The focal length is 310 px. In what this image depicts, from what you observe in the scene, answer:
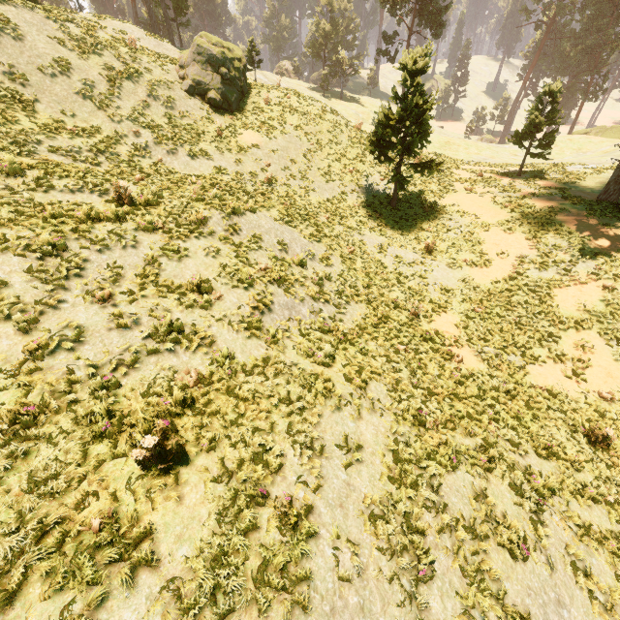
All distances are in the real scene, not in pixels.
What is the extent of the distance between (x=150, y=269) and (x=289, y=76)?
87.3 m

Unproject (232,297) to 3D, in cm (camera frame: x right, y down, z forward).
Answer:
(-231, -36, 920)

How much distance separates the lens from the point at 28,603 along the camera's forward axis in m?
3.51

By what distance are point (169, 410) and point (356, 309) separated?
8483 millimetres

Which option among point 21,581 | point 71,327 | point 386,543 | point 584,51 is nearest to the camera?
point 21,581

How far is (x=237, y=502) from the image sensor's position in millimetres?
4840

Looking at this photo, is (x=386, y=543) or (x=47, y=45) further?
(x=47, y=45)

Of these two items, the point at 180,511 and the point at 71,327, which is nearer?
the point at 180,511

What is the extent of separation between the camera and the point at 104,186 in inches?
422

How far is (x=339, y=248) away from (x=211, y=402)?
11527mm

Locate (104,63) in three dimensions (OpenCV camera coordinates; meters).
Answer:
(-10.93, -13.09, 16.45)

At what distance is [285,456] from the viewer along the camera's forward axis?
5852 millimetres

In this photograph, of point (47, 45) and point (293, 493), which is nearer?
point (293, 493)

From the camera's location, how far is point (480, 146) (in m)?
39.2

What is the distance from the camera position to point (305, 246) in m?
14.1

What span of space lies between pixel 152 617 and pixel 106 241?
8263 millimetres

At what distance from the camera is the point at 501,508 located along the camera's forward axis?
23.4ft

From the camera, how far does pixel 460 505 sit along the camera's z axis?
6684 mm

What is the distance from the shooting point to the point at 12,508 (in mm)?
4109

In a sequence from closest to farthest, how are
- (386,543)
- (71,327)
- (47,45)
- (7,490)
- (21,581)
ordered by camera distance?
(21,581)
(7,490)
(386,543)
(71,327)
(47,45)

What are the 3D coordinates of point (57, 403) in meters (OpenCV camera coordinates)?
(-4.30, 1.59, 5.28)

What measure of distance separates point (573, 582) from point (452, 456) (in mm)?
3286

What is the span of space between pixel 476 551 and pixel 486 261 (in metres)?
14.7
